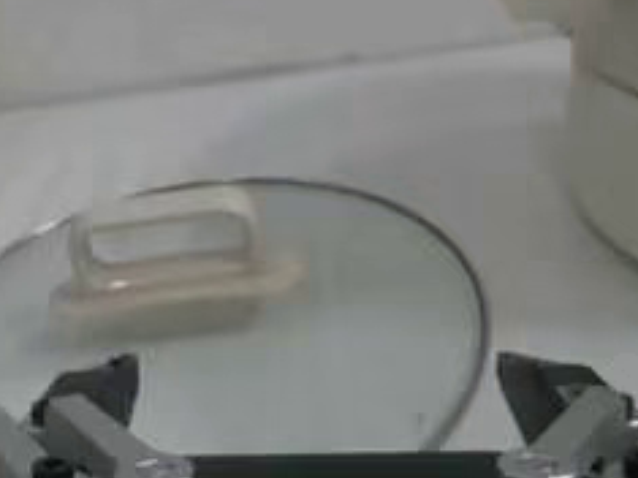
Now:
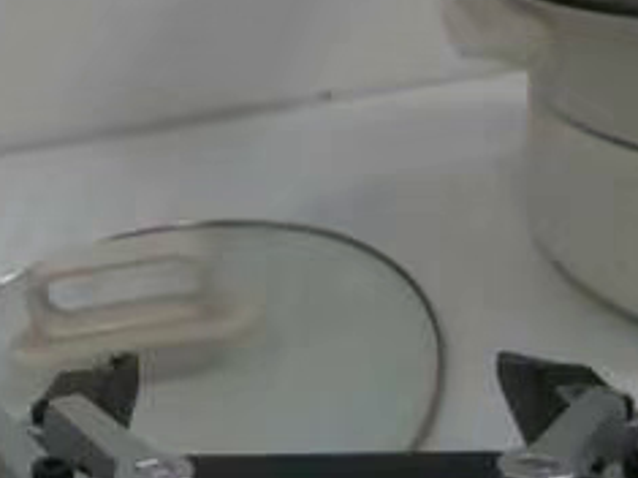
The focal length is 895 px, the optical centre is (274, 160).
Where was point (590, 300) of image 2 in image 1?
[630, 267]
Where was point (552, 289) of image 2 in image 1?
[591, 255]
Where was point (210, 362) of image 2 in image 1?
[248, 320]
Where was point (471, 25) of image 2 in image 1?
out of view
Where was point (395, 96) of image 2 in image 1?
[423, 60]
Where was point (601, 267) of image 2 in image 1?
out of view
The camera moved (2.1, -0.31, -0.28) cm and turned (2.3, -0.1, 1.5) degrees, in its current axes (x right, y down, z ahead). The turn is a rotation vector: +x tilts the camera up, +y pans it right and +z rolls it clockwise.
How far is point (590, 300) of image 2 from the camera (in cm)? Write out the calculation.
In image 1: (630, 267)
Lens distortion: small
Without the rotation = (630, 267) rotated by (-2.3, 0.1, -1.5) degrees = (637, 294)
Shift in x = 637 − 590 = 47 px
Pixels from centre = 637 − 274 = 363 px
Depth = (focal length × move right − pixels from centre × move ahead) / shift = (895 × 2.1 − 363 × (-0.28)) / 47 = (1879.5 − (-101.64)) / 47 = 1981.14 / 47 = 42.2 cm
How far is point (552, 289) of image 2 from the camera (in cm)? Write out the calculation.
In image 1: (591, 255)
Lens distortion: small
Without the rotation = (591, 255) rotated by (-2.3, 0.1, -1.5) degrees = (597, 283)
Shift in x = 597 − 552 = 45 px
Pixels from centre = 597 − 274 = 323 px
Depth = (focal length × move right − pixels from centre × move ahead) / shift = (895 × 2.1 − 323 × (-0.28)) / 45 = (1879.5 − (-90.44)) / 45 = 1969.94 / 45 = 43.8 cm
